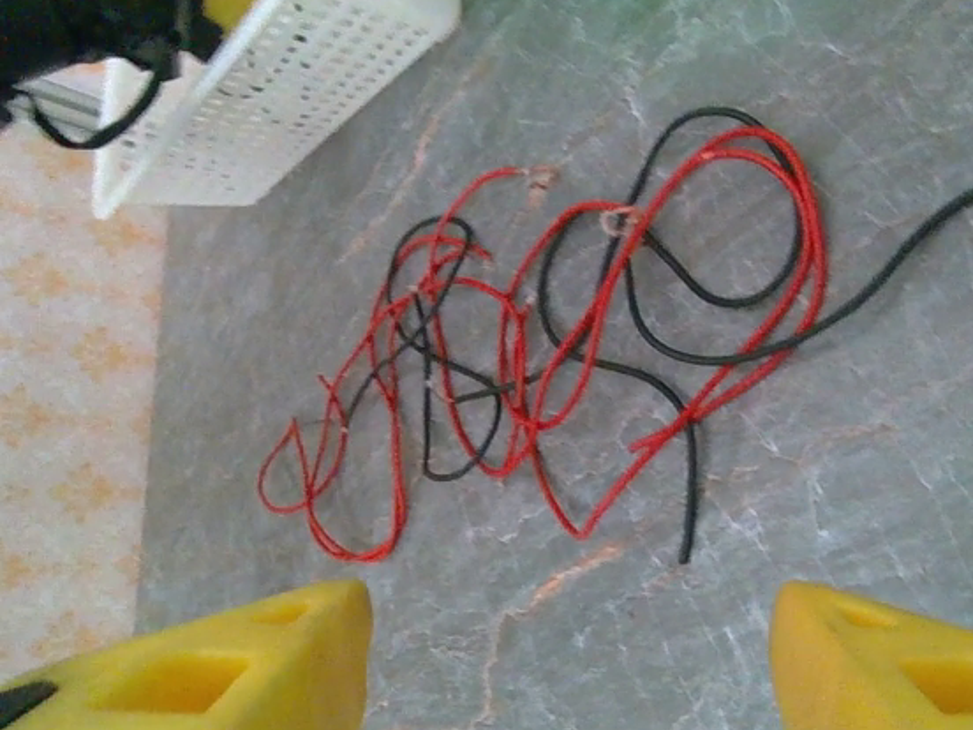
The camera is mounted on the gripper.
How much distance separates the camera from the white basket at <339, 22>, in m? 0.347 meters
Which side of the fingers is the white basket at <339, 22> on, and how far over, in m? 0.118 meters left
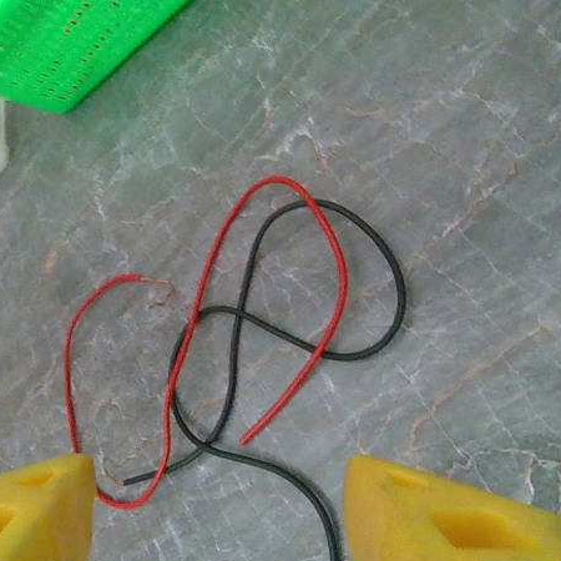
How much distance separates the camera from the green basket at <33, 52>, in m? 0.306 meters
Which side of the fingers is the green basket at <33, 52> on, and how far over, in m? 0.118 meters left
